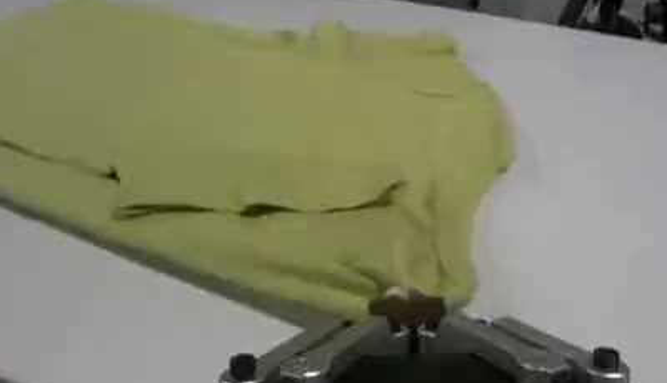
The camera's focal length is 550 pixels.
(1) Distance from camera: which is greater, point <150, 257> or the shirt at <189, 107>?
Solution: The shirt at <189, 107>
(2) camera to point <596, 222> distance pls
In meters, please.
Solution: 0.324 meters
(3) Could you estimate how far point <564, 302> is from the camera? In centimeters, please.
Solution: 27.0 centimeters
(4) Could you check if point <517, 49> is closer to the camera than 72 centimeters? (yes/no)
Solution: Yes
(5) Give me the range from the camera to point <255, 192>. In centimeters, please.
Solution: 33.2 centimeters
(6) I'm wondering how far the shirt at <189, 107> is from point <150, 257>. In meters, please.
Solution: 0.165 meters
